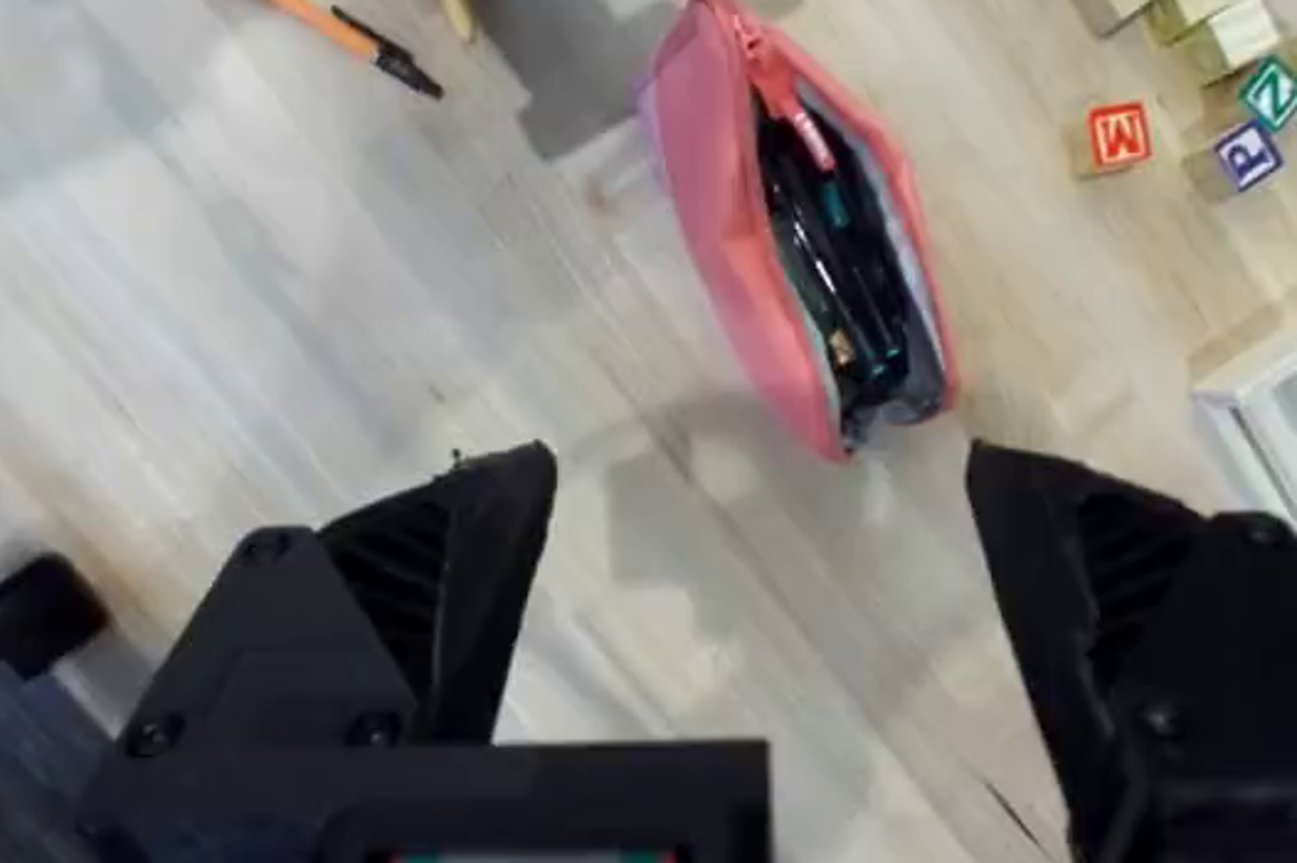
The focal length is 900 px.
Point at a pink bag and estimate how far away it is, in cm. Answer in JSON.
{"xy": [726, 57], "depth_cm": 37.6}
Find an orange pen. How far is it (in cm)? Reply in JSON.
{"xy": [336, 25], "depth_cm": 44.2}
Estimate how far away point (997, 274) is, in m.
0.487
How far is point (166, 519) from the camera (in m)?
0.458
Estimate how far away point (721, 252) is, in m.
0.417
